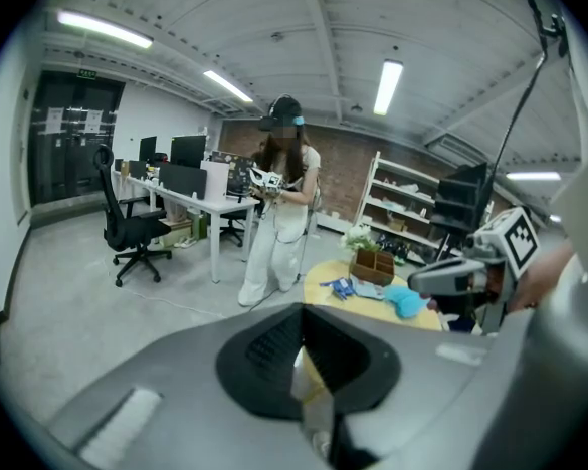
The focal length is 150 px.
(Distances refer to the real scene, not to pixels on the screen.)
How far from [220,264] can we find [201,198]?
83.4cm

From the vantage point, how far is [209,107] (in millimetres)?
2994

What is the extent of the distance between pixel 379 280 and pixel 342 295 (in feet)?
0.780

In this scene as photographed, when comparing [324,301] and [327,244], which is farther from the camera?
[327,244]

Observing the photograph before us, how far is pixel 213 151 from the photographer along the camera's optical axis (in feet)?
3.460

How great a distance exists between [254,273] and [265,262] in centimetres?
13.9

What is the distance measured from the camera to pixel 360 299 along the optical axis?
1.723 ft

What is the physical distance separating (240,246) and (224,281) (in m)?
0.759

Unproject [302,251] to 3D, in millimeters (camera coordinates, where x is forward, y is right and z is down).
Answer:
(2423, 129, 267)

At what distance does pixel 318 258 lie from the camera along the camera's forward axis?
2.316m

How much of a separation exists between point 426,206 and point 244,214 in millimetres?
3856

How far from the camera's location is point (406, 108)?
1787mm

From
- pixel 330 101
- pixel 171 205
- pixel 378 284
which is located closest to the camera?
pixel 378 284

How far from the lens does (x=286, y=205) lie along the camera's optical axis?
997 millimetres

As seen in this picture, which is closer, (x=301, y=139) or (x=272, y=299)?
(x=301, y=139)

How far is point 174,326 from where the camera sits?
826mm

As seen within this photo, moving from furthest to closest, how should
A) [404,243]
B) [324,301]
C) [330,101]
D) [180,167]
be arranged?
[404,243], [330,101], [180,167], [324,301]

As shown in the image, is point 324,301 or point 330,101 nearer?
point 324,301

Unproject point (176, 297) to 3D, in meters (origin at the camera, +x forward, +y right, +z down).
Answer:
(1.048, -0.985, 0.534)

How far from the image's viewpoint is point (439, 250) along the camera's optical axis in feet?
4.870

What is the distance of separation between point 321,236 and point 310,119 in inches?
114.88

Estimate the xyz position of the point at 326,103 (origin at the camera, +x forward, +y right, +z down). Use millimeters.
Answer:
(2611, 687, -2872)

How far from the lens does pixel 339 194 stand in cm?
351.8
